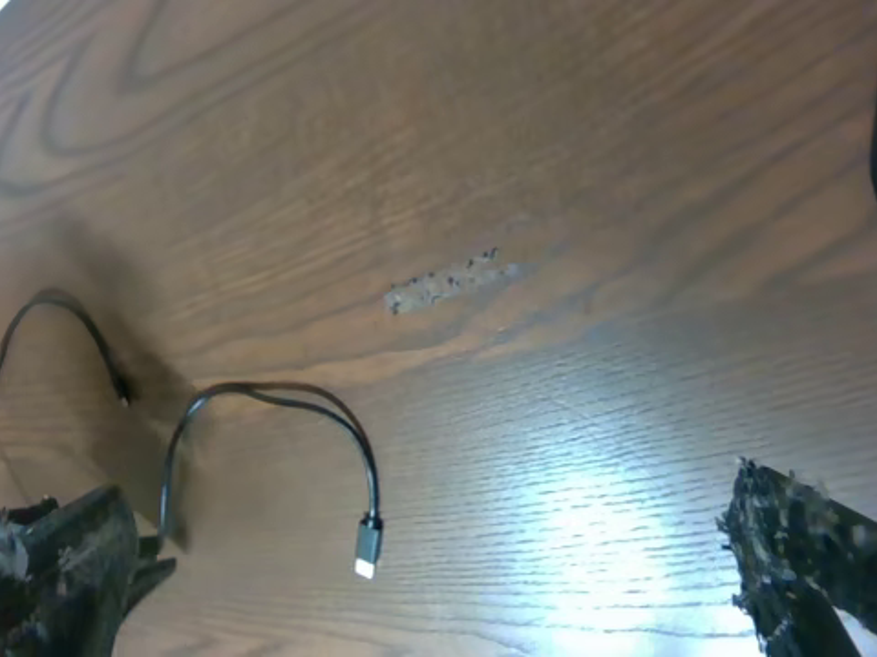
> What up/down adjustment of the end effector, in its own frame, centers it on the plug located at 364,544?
down by 0.220 meters
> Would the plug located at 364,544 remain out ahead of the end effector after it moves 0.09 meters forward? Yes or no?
yes
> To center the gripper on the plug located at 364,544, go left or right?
left
